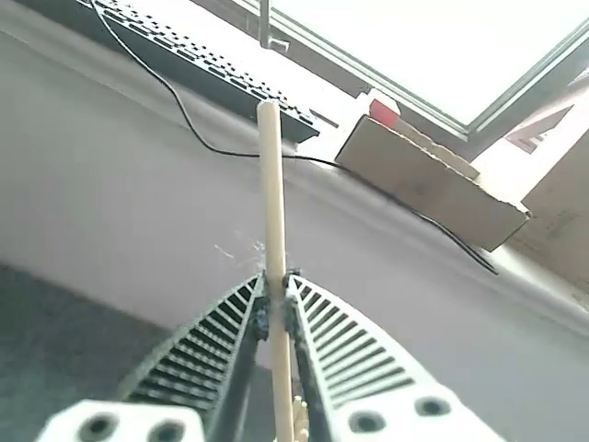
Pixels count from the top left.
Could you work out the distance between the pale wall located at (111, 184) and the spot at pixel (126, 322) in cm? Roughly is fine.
16

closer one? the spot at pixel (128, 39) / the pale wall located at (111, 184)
spot at pixel (128, 39)

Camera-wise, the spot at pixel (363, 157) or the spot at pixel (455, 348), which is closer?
spot at pixel (363, 157)

